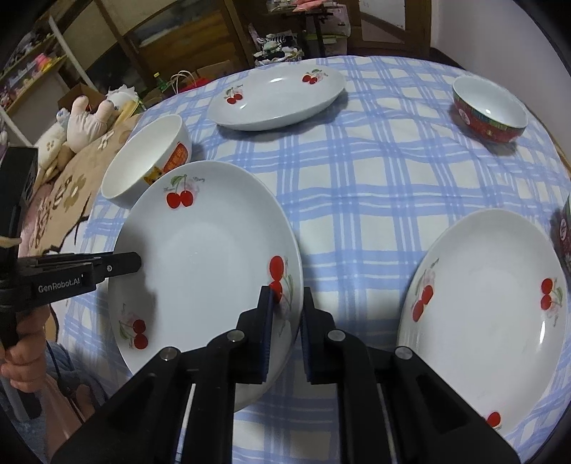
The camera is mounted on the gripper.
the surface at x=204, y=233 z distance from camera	17.1 cm
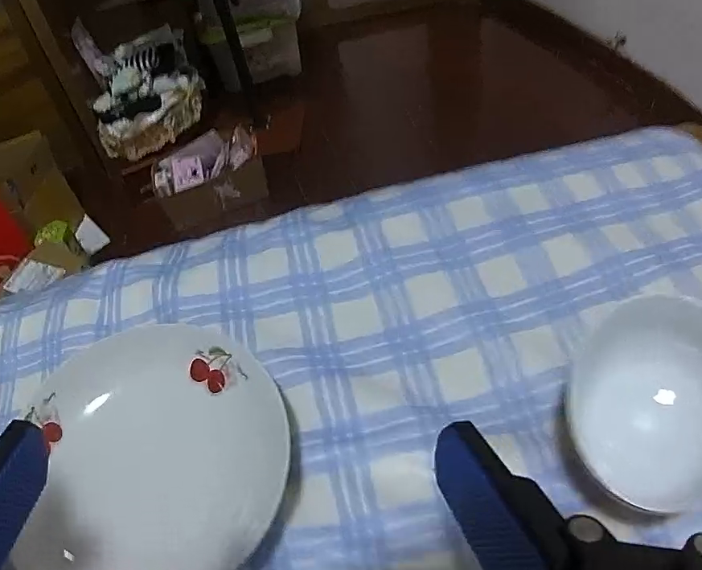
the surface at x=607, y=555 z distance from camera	6.6 cm
